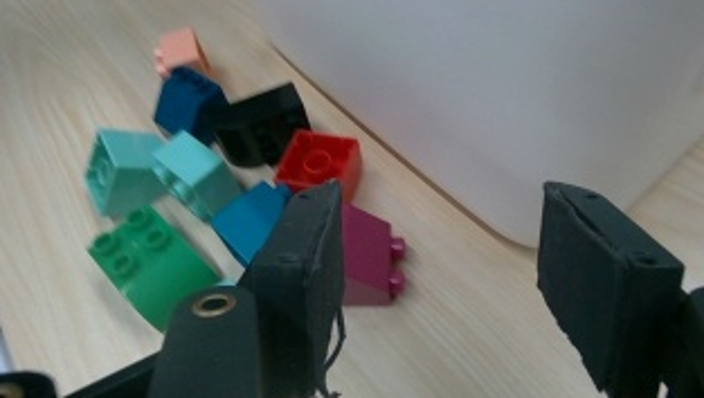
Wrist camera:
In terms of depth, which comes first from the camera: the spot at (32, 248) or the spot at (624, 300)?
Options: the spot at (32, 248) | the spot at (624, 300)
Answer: the spot at (624, 300)
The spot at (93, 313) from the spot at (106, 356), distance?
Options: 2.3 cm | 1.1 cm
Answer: 2.3 cm
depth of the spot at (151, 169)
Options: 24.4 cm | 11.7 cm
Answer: 24.4 cm
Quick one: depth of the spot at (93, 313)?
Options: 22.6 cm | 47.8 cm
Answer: 22.6 cm
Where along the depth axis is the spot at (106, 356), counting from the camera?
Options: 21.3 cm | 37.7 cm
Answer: 21.3 cm
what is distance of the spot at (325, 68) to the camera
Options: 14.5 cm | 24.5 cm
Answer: 24.5 cm
